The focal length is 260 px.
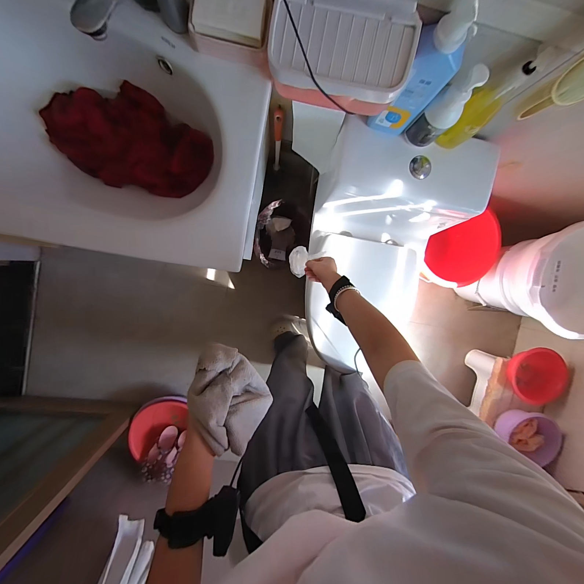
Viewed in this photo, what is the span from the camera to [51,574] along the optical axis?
0.882 m

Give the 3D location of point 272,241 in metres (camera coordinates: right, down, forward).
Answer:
(-0.093, -0.237, 1.218)

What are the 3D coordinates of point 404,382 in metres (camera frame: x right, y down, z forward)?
(0.129, 0.104, 0.298)

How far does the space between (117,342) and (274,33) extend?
1605 millimetres

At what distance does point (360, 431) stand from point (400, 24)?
2.373 ft

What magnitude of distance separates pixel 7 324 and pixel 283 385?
1.379m

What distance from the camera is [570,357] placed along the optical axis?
1.150 m

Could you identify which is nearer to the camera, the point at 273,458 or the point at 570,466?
the point at 273,458

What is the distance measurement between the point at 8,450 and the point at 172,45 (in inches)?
53.47

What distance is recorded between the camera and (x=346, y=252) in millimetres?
880

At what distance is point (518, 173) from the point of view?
937mm

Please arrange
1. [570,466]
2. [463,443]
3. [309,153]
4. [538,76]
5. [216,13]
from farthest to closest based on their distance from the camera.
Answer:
[570,466]
[309,153]
[538,76]
[216,13]
[463,443]

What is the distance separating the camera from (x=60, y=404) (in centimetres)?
119.3

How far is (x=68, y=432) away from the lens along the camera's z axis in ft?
3.425

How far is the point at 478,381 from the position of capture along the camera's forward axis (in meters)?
1.332

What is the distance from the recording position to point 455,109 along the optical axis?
0.527 metres

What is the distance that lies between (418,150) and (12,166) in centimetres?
93.0

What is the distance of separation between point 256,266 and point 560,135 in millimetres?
1132

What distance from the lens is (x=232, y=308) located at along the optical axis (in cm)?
132.1

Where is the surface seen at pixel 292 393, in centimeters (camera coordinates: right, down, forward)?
(0.3, 28.7, 74.1)

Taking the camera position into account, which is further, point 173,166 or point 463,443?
point 173,166

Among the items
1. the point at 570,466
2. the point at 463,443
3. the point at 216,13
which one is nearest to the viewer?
the point at 463,443

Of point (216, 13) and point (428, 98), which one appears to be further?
point (428, 98)
